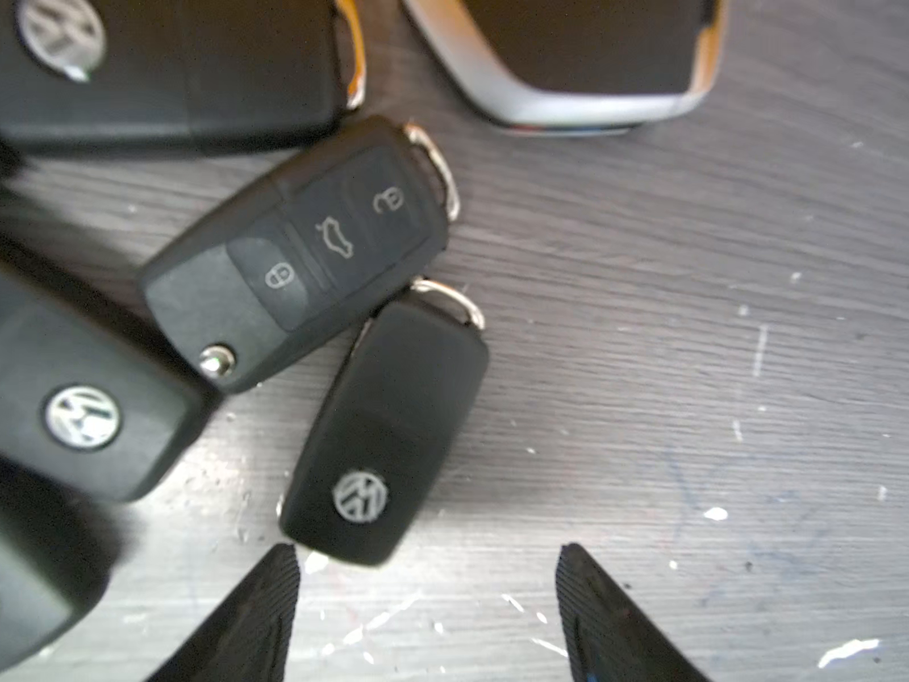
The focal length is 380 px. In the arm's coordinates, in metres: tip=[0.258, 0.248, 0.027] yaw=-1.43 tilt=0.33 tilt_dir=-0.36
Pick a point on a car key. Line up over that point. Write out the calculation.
Car key: pixel (388, 432)
Where the gripper would land: (432, 517)
Offset right in the picture ≈ -0.012 m
Offset up in the picture ≈ 0.032 m
Picture right, in the arm's axes = (cos(yaw), sin(yaw)) = (cos(-1.43), sin(-1.43)) = (0.140, -0.990)
Picture up, in the arm's axes = (-sin(yaw), cos(yaw)) = (0.990, 0.140)
Move = offset right × picture right + offset up × picture up = -0.012 × (0.140, -0.990) + 0.032 × (0.990, 0.140) = (0.030, 0.016) m
Target = tip + move = (0.258, 0.248) + (0.030, 0.016) = (0.288, 0.264) m
Length of the move = √(0.030² + 0.016²) = 0.034 m
Lined up before moving (within 0.02 m)? 0.034 ≥ 0.02, so no
